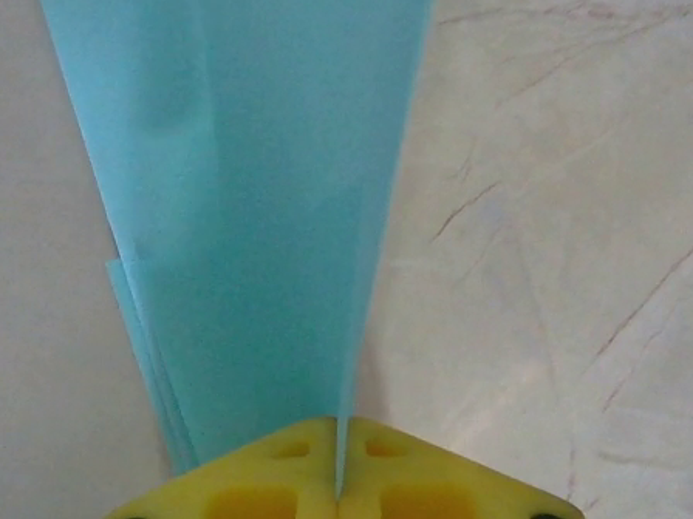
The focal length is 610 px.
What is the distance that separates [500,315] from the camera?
11.2 cm

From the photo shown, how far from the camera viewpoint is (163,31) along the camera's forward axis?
10.0 cm

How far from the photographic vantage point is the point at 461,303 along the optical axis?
0.361 feet

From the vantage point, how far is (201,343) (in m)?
0.094

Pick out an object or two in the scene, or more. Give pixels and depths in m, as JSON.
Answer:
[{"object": "paper plane", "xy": [248, 130], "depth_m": 0.102}]

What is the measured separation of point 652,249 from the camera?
0.414ft

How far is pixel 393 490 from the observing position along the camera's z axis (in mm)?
72

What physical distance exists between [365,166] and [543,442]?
5.9 centimetres

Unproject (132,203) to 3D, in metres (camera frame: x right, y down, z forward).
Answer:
(-0.034, -0.009, 0.094)

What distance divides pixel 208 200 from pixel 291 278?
0.061ft

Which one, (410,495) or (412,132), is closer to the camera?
(410,495)

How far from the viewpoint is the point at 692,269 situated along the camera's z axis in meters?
0.129

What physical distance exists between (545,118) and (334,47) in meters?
0.046

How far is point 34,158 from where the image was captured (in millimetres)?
91

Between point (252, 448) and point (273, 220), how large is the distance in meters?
0.037

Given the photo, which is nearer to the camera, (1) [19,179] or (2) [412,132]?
(1) [19,179]

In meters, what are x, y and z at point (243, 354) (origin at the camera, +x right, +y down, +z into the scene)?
(-0.016, 0.015, 0.096)

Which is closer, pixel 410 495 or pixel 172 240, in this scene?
pixel 410 495
